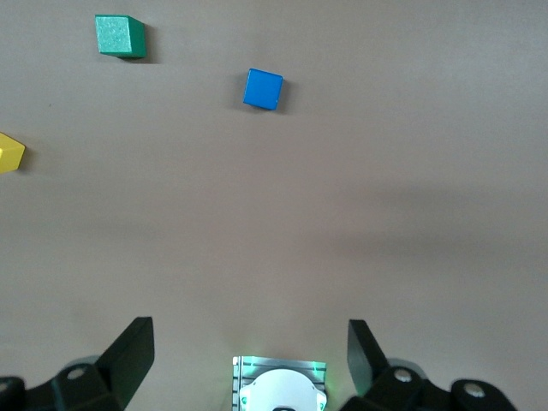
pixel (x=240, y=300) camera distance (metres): 0.651
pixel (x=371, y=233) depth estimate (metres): 0.598
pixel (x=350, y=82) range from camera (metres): 0.520
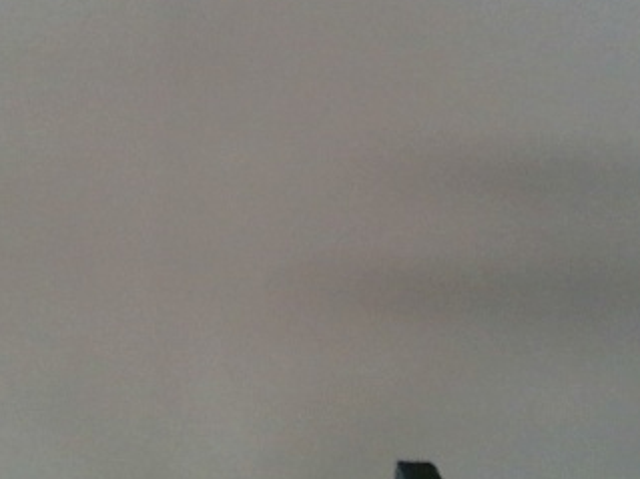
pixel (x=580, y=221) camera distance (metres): 0.616
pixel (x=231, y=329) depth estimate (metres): 0.625
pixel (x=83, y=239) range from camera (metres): 0.586
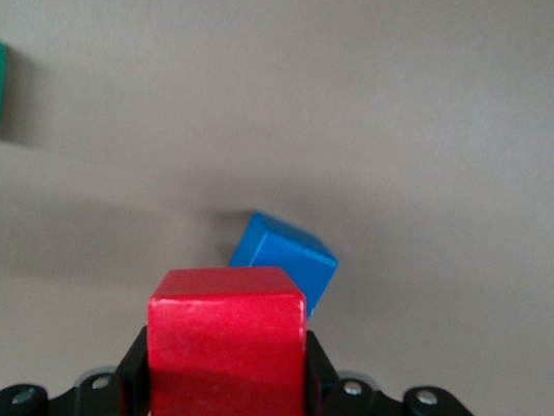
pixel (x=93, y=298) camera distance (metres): 0.268
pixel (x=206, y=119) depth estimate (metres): 0.252
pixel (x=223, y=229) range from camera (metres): 0.271
